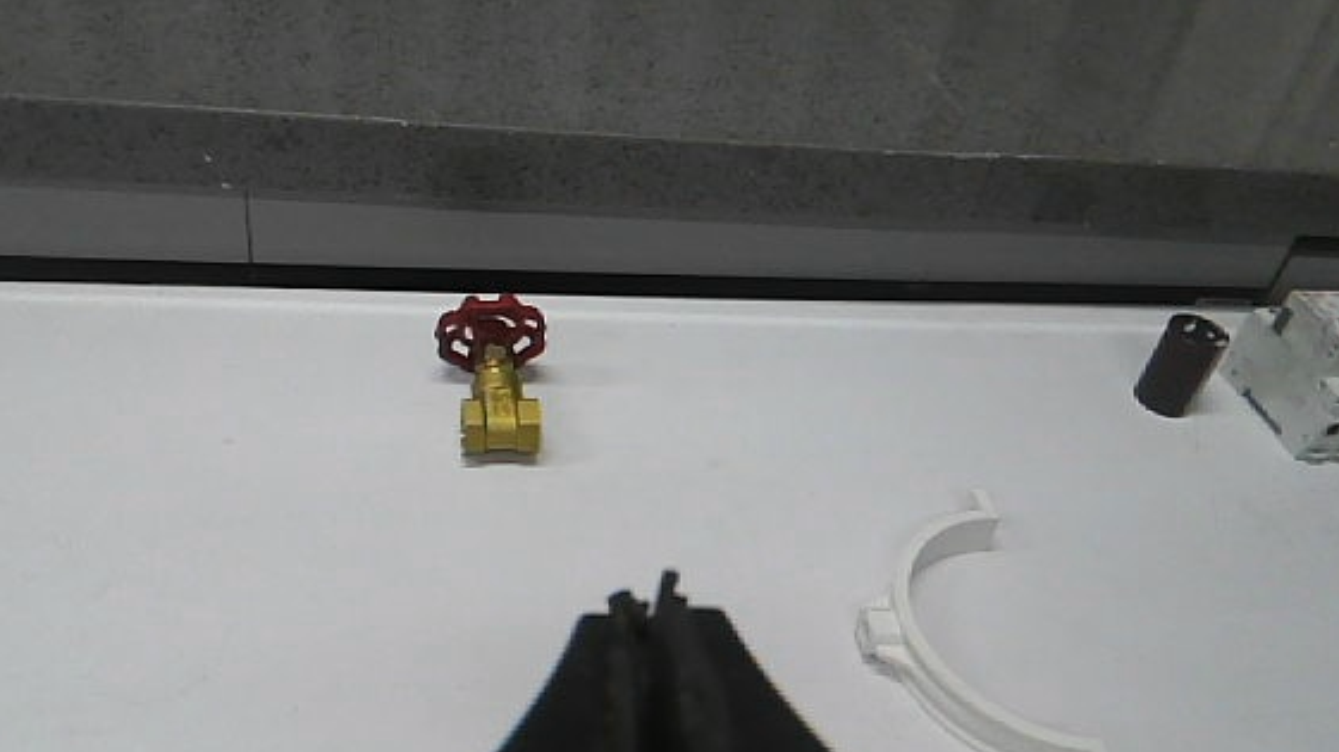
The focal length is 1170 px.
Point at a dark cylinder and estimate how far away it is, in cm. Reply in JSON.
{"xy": [1192, 347], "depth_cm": 58.5}
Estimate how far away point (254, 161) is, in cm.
54.9
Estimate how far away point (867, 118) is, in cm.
63.4
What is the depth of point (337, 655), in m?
0.429
